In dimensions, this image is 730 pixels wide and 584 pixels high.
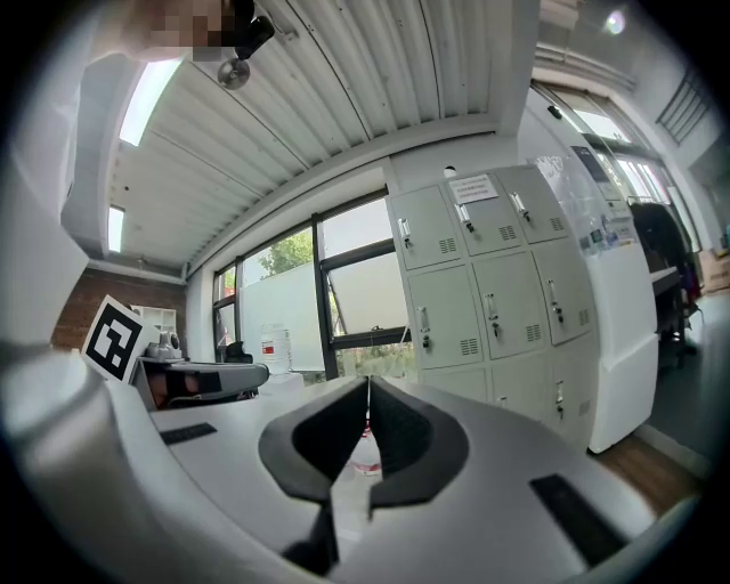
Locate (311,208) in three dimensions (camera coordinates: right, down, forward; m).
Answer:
(-0.645, -0.966, 1.826)

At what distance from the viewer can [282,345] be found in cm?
128.3

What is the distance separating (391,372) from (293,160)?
2.35 m

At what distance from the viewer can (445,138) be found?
1.20 m

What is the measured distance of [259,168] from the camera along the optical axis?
1419 millimetres

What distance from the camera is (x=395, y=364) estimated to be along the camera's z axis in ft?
4.98

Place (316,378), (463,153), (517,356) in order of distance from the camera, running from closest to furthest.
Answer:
(517,356) → (463,153) → (316,378)

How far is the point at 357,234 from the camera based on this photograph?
178.9 centimetres

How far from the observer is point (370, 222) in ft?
5.73

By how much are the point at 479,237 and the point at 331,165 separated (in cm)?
156.5

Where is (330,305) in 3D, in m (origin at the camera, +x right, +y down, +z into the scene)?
(-0.393, 0.141, 1.770)

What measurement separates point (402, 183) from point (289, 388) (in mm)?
1972

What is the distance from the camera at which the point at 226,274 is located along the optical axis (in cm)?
271.7

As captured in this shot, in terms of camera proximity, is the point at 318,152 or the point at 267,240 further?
the point at 267,240

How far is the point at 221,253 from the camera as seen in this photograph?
2.26 metres

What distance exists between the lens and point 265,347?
1264mm

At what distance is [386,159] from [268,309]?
88.65 inches

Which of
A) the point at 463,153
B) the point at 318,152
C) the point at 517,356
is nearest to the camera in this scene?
the point at 517,356

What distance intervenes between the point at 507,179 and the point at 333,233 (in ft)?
5.53

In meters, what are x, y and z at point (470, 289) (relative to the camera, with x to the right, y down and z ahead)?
(0.432, -0.011, 0.663)

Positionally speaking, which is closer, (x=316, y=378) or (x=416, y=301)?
(x=416, y=301)

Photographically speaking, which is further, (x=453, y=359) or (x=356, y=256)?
(x=356, y=256)

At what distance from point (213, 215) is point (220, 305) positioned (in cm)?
158.8
